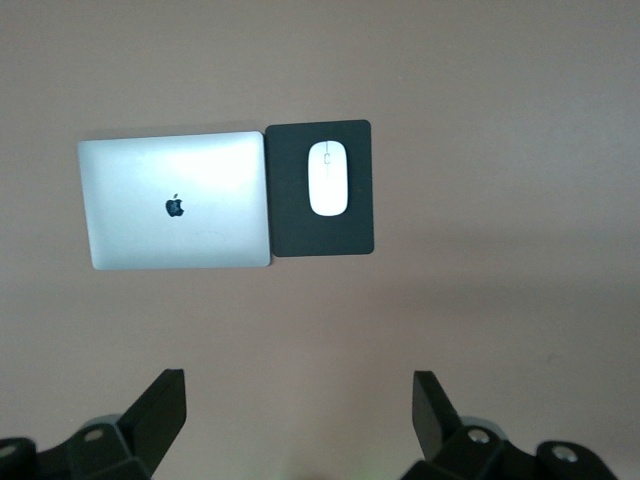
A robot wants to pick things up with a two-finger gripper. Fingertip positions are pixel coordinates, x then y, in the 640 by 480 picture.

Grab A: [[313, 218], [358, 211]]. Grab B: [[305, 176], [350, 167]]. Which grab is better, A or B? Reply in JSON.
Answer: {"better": "B", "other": "slips"}

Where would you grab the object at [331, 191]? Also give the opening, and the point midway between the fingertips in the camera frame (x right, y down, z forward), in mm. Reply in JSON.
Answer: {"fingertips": [[303, 179], [353, 178]], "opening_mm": 77, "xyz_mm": [9, -102, 604]}

